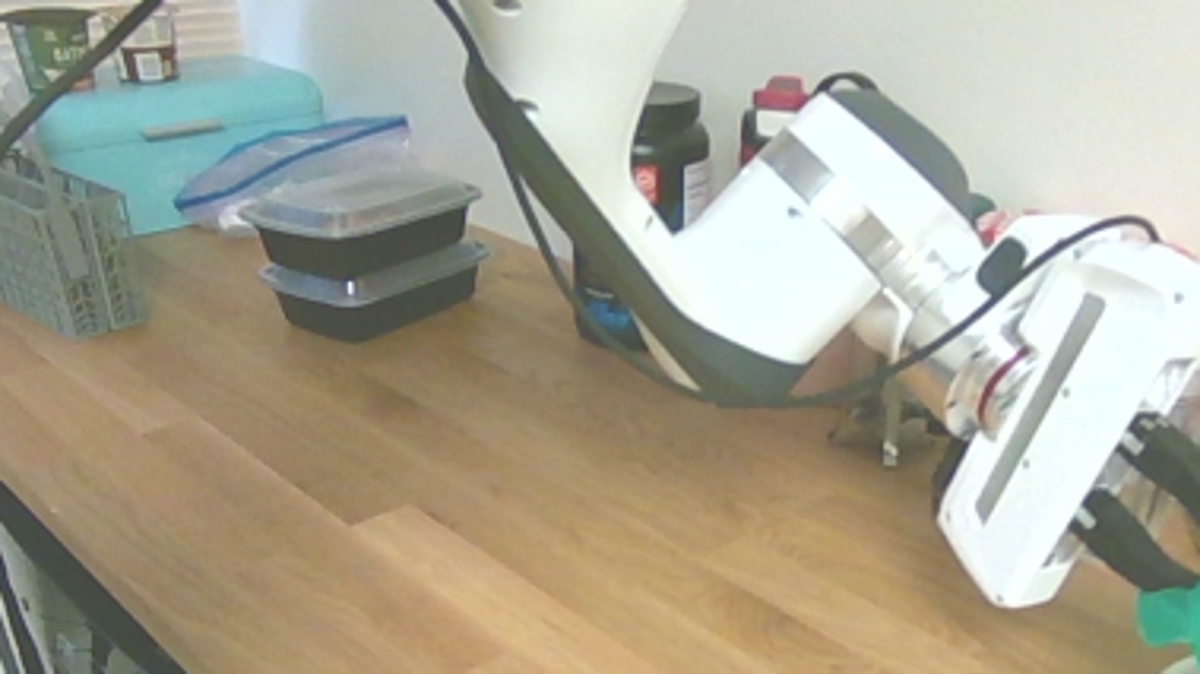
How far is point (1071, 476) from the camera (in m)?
0.607
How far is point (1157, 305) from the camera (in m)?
0.554
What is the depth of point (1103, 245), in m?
0.568
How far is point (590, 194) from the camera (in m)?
0.531
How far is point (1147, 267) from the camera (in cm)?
55.3
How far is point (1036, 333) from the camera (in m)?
0.609
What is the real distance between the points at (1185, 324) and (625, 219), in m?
0.255
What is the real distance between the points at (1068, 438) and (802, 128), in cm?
20.0
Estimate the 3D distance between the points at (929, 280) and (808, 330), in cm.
7.5
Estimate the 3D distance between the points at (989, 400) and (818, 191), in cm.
13.7
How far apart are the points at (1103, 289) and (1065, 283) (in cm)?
2.0
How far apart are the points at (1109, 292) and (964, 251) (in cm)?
9.8
